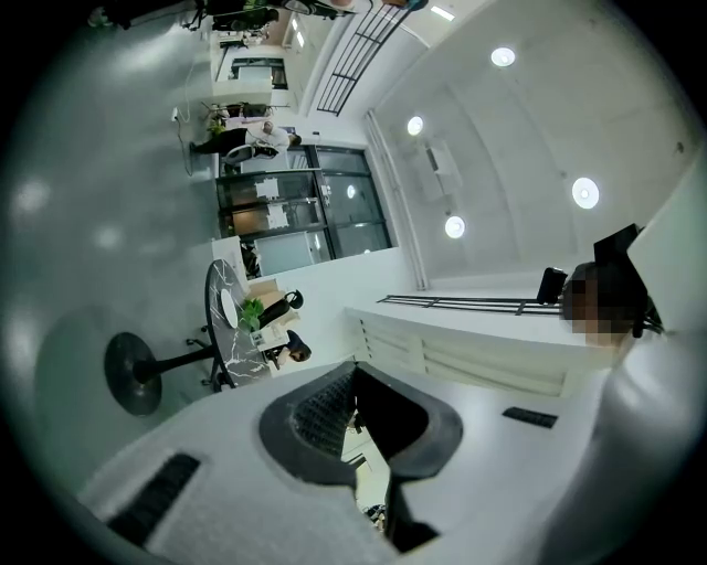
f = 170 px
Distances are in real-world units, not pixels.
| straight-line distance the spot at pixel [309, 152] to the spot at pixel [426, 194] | 3.66 metres. |
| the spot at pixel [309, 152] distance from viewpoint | 4.13 metres. |
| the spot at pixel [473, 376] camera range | 1.70 metres. |
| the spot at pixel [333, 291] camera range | 3.94 metres. |
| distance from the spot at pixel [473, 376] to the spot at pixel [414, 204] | 4.92 metres. |
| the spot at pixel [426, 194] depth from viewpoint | 4.31 metres. |
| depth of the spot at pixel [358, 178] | 4.95 metres. |
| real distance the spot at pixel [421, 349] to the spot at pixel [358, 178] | 5.21 metres. |
